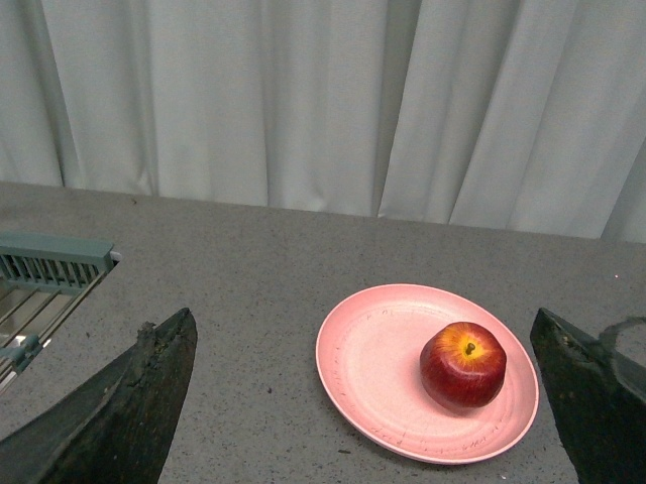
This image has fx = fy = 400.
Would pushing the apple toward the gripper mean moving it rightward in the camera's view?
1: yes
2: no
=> 2
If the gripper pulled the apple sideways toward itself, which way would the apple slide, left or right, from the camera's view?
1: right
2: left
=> 2
